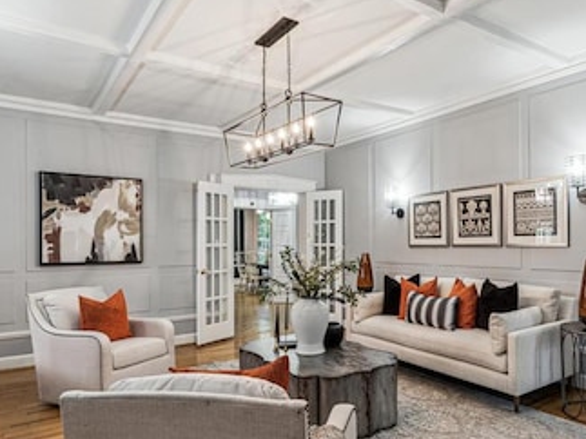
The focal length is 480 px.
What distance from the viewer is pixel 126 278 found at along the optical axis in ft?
18.7

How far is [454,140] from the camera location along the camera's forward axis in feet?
16.3

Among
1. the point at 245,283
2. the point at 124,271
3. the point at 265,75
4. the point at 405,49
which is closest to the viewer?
the point at 405,49

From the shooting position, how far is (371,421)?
293 cm

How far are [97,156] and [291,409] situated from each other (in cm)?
506

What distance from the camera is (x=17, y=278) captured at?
17.1 feet

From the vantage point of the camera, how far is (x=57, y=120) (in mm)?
5484

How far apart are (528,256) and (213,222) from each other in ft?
12.0

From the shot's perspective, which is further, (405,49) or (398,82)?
(398,82)

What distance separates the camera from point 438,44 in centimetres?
351

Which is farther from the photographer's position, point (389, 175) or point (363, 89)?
point (389, 175)

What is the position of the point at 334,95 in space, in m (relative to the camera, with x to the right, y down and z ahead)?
(0.45, -1.22, 4.82)

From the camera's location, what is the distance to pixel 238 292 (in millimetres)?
11144

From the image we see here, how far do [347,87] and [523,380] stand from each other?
2967 millimetres

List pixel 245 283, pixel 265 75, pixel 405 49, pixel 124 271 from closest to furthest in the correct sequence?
pixel 405 49
pixel 265 75
pixel 124 271
pixel 245 283

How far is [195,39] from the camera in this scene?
360cm

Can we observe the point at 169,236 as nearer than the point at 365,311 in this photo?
No

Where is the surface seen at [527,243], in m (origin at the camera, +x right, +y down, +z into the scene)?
(2.12, 0.22, 4.07)

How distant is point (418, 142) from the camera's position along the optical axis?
5.46 metres

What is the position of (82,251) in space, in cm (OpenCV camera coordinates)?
(-216, 35, 546)

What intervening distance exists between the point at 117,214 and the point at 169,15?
9.99 ft

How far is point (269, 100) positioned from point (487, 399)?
3.42 metres

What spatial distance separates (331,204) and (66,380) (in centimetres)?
399
